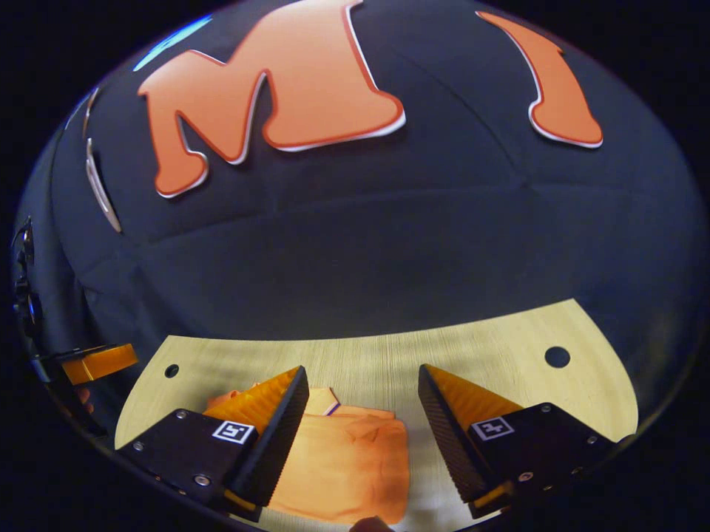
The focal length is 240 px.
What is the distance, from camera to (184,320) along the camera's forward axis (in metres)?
0.440

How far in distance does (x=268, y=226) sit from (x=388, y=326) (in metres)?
0.267

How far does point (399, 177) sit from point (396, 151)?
0.031 meters

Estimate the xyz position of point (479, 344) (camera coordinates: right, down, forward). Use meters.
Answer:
(0.221, 0.157, 0.358)

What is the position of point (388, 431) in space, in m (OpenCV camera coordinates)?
(0.046, 0.258, 0.249)

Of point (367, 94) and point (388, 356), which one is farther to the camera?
point (388, 356)

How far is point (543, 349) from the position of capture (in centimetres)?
29.4

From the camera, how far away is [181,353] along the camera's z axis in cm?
46.3

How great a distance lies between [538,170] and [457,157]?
4.39 inches

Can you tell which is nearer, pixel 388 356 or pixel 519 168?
pixel 519 168

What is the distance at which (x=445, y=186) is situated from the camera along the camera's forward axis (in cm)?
22.7

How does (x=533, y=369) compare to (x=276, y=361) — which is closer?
(x=533, y=369)

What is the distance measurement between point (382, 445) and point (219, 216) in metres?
0.400

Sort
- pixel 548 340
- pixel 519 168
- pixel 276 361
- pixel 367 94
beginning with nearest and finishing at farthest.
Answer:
1. pixel 367 94
2. pixel 519 168
3. pixel 548 340
4. pixel 276 361

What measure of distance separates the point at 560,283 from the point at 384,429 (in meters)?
0.410

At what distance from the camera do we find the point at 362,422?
0.271m

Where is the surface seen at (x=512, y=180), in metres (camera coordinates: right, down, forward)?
(0.180, -0.113, 0.211)

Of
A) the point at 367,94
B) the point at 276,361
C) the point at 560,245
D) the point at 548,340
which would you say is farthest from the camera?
the point at 276,361

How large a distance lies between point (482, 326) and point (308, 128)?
0.455m

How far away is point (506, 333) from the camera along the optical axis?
0.359 meters

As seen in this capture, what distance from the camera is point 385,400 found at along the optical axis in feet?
0.995

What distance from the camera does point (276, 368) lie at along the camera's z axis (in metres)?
0.402

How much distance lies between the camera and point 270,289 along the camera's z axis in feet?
1.113
